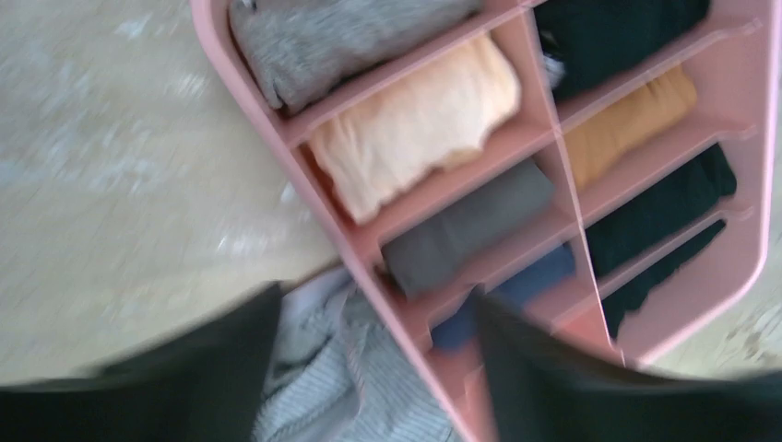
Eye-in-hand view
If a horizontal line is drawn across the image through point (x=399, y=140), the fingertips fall below it.
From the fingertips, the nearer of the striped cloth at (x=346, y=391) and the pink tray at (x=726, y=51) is the striped cloth.
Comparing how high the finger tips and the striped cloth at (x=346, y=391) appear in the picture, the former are higher.
